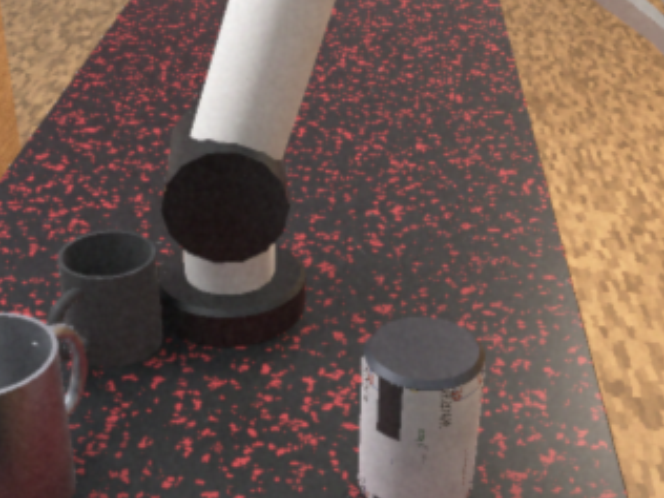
what depth is pixel (177, 135) at
83.0 cm
what depth is pixel (417, 391) at
62.3 cm
what depth is the can at (419, 417) at
63.2 cm
what depth is pixel (131, 347) at
81.0 cm
what depth is pixel (354, 57) at
139.9 cm
what depth is pixel (354, 391) at
79.1 cm
